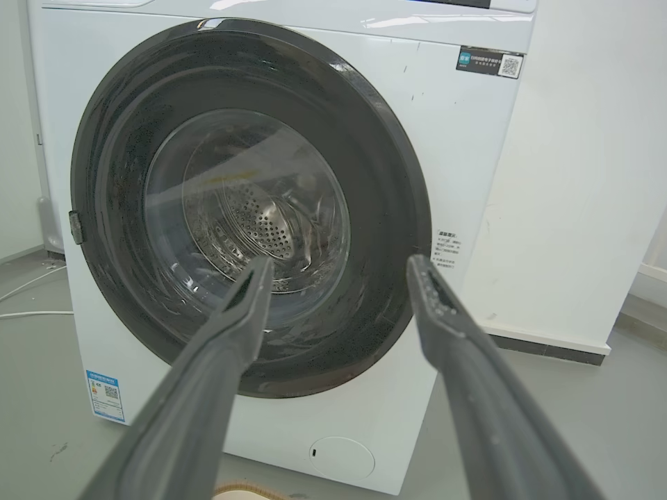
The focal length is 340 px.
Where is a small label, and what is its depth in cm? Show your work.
Position in the image: (486, 61)
Opposite edges: (459, 56), (520, 66)
Span in pixels = sqrt((520 - 459)^2 + (66 - 56)^2) = 62 px
Physical span: about 6.7 cm
Depth = focal length * physical span / span in pixels = 340 * 6.7 / 62 = 36.7 cm
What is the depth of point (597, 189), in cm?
89.5
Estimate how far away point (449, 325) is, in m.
0.081
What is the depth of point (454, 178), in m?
0.410
